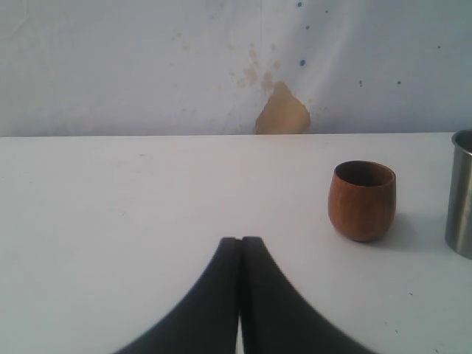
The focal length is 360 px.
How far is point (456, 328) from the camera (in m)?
0.32
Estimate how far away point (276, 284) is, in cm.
8.7
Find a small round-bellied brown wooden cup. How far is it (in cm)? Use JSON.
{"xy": [363, 192], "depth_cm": 37.7}
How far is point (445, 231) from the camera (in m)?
0.42
